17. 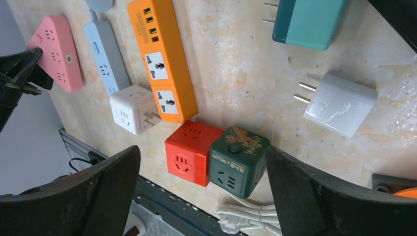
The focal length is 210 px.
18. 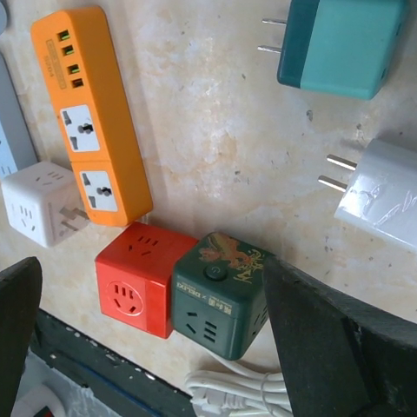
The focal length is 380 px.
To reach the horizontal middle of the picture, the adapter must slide left.
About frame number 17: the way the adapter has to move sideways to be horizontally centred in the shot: left.
